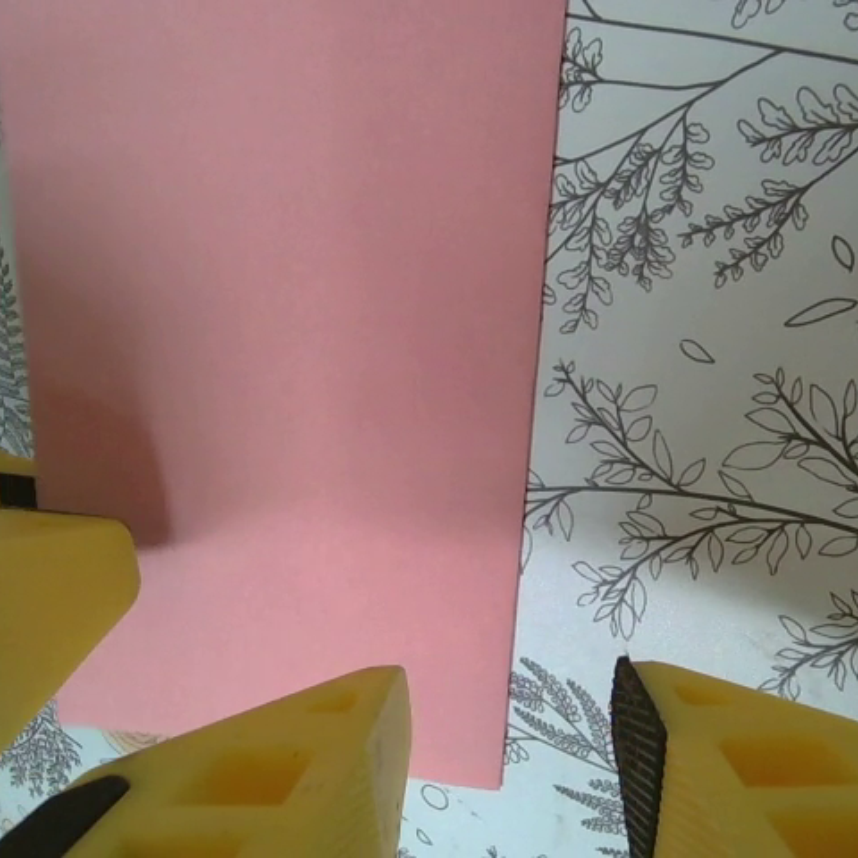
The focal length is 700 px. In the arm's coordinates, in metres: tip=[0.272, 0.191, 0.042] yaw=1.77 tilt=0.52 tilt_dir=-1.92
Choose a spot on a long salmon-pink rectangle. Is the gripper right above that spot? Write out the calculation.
Long salmon-pink rectangle: at (279, 320)
Spot straight below the gripper: (595, 602)
Gap right in the image ≈ -0.057 m
Gap up in the image ≈ 0.049 m
Image right, in the arm's axes = (cos(yaw), sin(yaw)) = (cos(1.77), sin(1.77)) = (-0.198, 0.980)
Image up, in the arm's axes = (-sin(yaw), cos(yaw)) = (-0.980, -0.198)
Move = gap right × image right + gap up × image up = -0.057 × (-0.198, 0.980) + 0.049 × (-0.980, -0.198) = (-0.037, -0.066) m
Goal = tip + move = (0.272, 0.191) + (-0.037, -0.066) = (0.235, 0.125) m
Length of the move = √((-0.037)² + (-0.066)²) = 0.076 m
Lined up (within 0.02 m)? 0.076 ≥ 0.02, so no
